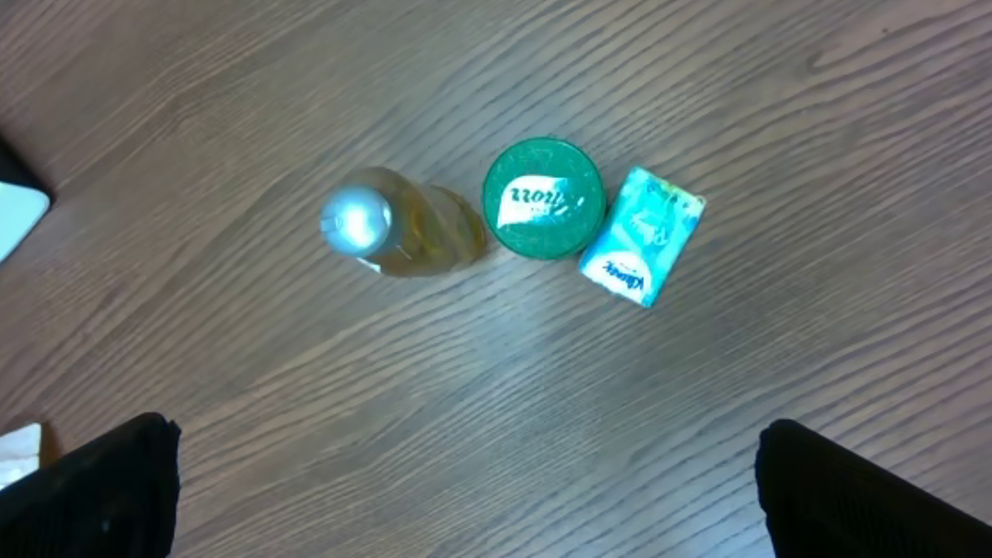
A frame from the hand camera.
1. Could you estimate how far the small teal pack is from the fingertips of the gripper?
269 mm
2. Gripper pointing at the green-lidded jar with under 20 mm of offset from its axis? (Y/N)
N
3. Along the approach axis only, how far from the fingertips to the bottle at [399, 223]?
149 mm
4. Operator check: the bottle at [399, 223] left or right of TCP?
left
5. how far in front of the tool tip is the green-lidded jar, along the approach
208 mm
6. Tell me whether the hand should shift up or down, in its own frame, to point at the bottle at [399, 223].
down
